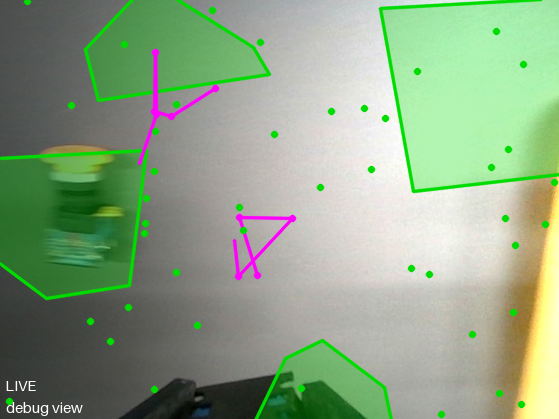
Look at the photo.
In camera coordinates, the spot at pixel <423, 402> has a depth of three hundred seventy-four millimetres.
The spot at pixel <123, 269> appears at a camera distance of three hundred thirty-eight millimetres.
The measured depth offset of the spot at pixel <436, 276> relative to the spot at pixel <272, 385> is two hundred eleven millimetres.
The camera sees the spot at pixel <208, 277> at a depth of three hundred forty-two millimetres.
